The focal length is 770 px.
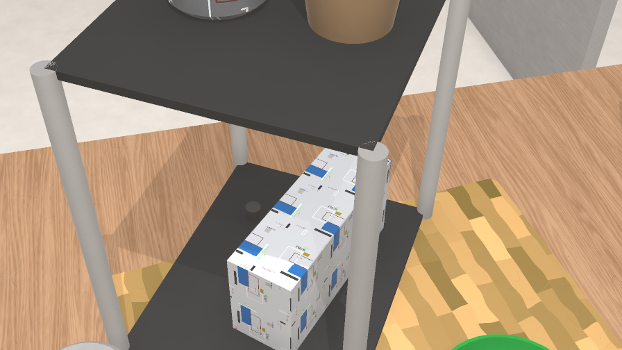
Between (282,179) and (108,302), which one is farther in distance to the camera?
(282,179)

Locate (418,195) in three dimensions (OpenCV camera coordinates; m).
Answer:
(0.114, 0.022, 0.818)

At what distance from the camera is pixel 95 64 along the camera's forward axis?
0.468m

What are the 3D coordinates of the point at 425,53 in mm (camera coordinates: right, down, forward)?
(327, -348, 2203)

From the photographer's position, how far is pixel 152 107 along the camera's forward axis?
2005 millimetres

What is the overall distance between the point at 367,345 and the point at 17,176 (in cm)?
42.3

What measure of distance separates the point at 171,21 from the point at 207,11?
2.7cm

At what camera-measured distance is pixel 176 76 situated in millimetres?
461

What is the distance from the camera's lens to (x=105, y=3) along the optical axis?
237.2cm

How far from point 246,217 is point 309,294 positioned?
6.31 inches

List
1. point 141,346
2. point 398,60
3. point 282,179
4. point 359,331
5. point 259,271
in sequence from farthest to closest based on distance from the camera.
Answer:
point 282,179 > point 141,346 > point 259,271 > point 359,331 > point 398,60

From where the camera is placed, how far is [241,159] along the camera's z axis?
0.832 meters

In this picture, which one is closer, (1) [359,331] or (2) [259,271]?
(1) [359,331]

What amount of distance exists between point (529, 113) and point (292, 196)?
0.384 metres

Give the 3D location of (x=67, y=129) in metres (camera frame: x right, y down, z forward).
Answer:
(-0.155, -0.029, 0.492)

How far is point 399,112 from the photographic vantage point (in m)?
0.918

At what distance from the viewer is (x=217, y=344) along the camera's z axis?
26.46 inches

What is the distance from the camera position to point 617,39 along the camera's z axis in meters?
2.267

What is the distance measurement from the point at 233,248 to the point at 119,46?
1.026 ft

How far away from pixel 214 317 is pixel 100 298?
120 millimetres

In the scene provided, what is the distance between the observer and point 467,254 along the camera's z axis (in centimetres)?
75.9

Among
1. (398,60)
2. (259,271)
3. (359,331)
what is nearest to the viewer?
(398,60)

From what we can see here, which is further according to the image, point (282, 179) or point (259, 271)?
point (282, 179)
